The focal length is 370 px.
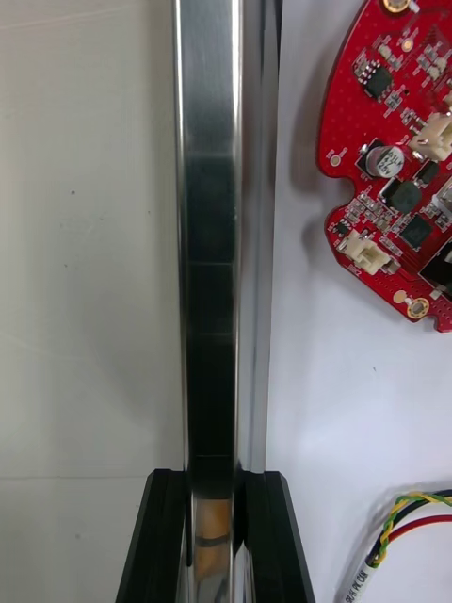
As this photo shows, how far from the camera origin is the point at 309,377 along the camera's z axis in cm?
10.9

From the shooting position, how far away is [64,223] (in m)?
0.10

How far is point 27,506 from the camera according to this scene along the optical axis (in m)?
0.13

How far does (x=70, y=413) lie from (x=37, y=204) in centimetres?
6.3

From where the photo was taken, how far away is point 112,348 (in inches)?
4.28

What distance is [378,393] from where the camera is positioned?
0.11m

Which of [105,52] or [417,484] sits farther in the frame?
[417,484]

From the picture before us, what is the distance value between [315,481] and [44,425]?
90 mm

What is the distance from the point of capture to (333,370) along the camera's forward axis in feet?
0.36

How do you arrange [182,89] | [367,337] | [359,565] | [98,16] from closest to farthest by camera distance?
[182,89] → [98,16] → [367,337] → [359,565]

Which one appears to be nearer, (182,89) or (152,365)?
(182,89)

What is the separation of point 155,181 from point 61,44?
0.04 m

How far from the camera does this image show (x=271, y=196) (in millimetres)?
93

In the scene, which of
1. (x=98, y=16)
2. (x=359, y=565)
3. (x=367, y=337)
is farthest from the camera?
(x=359, y=565)

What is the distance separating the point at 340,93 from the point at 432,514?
5.29 inches

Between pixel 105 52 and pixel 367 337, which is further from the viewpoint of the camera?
pixel 367 337

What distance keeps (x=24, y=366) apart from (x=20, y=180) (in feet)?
0.18

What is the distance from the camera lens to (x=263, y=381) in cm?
10.9

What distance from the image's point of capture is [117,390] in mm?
113

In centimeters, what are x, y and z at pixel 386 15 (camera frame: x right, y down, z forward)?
(3.2, -5.4, 7.0)

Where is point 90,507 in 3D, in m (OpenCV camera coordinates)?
(-0.044, 0.071, 0.128)

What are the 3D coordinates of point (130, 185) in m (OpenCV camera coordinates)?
(-0.022, -0.029, 0.094)

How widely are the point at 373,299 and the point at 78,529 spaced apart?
12.6 centimetres
